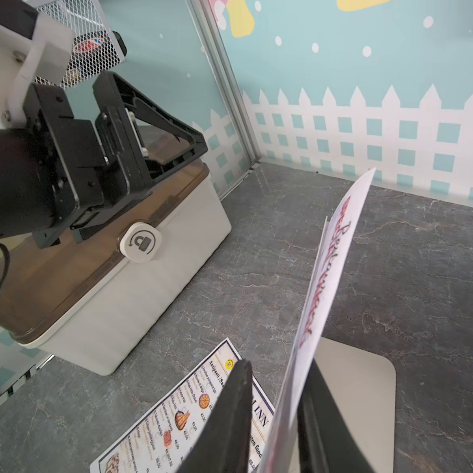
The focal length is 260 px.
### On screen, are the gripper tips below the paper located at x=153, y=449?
No

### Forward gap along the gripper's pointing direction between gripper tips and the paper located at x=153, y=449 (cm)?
10.9 cm

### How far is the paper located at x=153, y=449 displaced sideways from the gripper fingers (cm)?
Left by 14.6 cm

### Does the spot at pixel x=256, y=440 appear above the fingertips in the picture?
No

